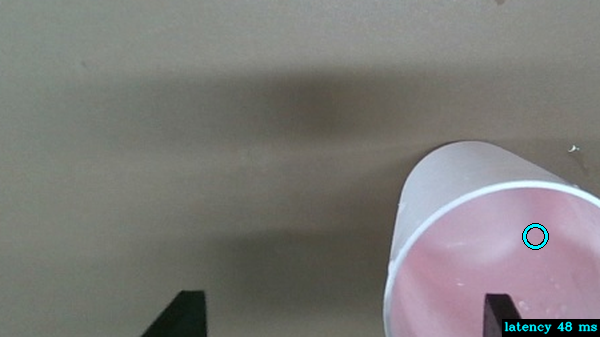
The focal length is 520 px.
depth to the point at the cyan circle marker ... 20.4 cm
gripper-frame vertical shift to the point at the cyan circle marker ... Up: 1.0 cm
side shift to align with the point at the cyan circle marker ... Right: 7.2 cm
